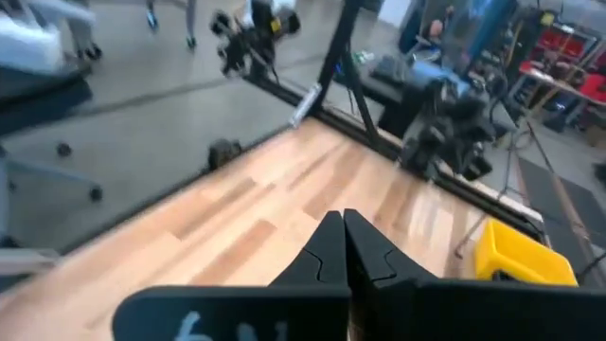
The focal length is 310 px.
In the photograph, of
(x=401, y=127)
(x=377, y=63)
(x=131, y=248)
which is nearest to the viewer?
(x=131, y=248)

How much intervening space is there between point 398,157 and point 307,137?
0.291m

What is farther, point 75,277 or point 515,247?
point 515,247

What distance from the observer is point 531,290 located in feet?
0.118

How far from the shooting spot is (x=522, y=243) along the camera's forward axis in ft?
1.992

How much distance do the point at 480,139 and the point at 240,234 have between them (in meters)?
0.579

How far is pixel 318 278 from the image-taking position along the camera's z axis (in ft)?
0.201

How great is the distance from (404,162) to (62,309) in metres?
0.839

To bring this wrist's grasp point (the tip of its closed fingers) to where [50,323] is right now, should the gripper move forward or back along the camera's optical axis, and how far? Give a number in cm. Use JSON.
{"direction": "forward", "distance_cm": 24.6}

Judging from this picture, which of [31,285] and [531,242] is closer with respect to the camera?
[31,285]

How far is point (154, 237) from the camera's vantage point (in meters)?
0.489

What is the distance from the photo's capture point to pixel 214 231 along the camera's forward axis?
0.536m

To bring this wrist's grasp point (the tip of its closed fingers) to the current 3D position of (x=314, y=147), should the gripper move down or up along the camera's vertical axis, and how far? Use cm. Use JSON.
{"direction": "up", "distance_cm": 9.0}

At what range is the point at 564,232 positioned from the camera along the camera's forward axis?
274.9 centimetres

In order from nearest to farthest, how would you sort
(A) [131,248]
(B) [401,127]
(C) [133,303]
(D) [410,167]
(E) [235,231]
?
(C) [133,303], (A) [131,248], (E) [235,231], (D) [410,167], (B) [401,127]

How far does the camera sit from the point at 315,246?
3.02 inches

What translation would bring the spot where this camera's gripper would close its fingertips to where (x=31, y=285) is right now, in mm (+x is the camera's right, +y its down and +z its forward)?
(-355, 122, 271)

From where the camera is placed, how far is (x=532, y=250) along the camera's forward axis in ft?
1.977

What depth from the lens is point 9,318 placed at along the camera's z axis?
348mm

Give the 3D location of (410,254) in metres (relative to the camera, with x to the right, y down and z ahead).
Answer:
(0.215, 0.172, 0.647)

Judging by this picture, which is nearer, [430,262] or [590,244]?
[430,262]

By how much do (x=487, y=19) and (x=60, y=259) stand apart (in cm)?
135.5

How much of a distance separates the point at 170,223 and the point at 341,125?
2.153 feet

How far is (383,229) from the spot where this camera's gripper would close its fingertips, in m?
0.604

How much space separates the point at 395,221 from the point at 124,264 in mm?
548

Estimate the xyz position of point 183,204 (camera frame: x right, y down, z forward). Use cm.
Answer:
(-22.9, 5.8, 56.2)

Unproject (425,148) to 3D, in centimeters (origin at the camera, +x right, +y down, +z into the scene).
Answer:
(33.8, -7.0, 88.7)
